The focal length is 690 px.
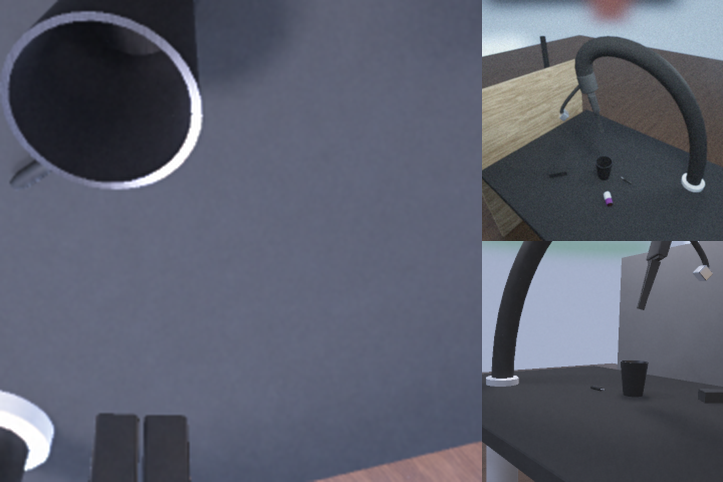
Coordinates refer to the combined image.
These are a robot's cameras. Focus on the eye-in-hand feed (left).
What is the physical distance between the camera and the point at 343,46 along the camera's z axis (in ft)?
1.048

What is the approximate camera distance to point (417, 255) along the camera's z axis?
1.323 feet

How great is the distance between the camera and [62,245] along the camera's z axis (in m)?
0.411

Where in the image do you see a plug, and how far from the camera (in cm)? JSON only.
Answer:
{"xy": [29, 175], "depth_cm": 36.2}

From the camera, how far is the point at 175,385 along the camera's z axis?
1.642ft

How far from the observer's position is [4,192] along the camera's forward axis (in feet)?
1.261

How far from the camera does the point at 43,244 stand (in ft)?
1.348

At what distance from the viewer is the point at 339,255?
40.6 centimetres

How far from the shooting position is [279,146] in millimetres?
357

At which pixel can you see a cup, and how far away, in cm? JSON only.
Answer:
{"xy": [109, 75], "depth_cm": 30.6}
